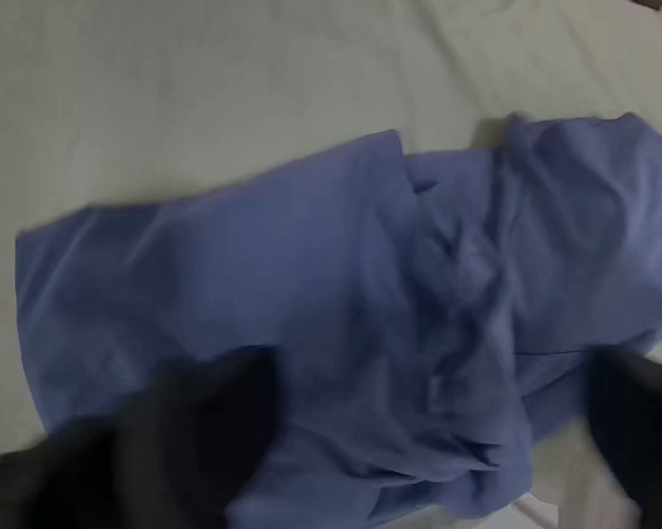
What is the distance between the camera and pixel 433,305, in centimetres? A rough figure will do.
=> 16 centimetres
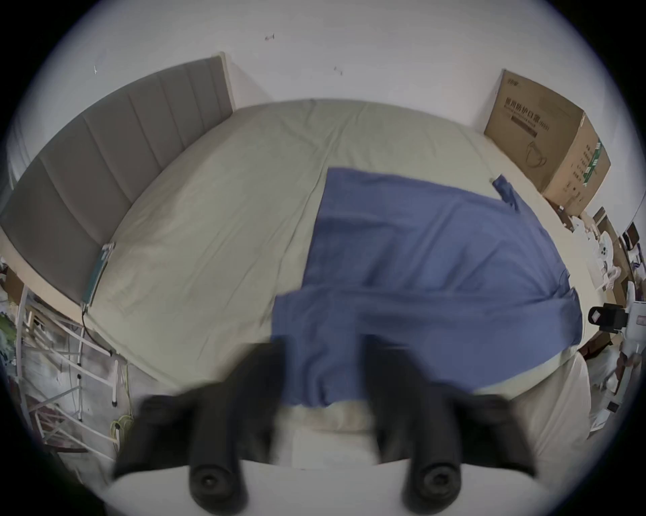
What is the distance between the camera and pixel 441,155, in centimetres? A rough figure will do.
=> 43 centimetres
